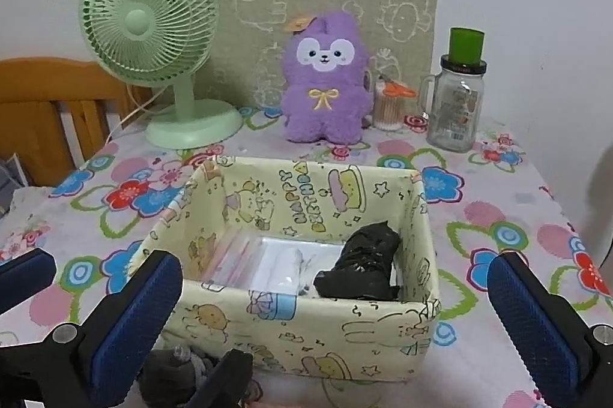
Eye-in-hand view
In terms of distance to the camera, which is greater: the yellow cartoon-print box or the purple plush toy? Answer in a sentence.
The purple plush toy is further away.
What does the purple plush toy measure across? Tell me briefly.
Looks like 12.3 centimetres.
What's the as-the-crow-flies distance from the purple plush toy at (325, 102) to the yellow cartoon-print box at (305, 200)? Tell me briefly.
Straight line: 24.5 centimetres.
